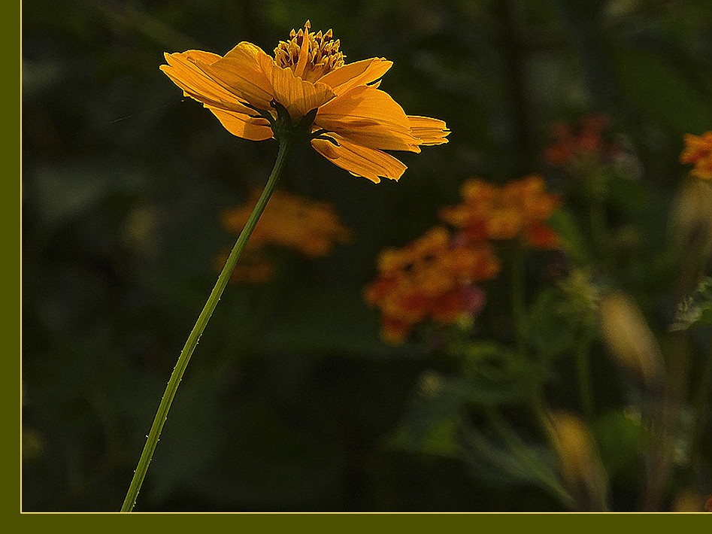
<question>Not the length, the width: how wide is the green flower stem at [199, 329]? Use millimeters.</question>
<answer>2 millimeters</answer>
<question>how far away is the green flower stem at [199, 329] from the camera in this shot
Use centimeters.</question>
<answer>25.8 centimeters</answer>
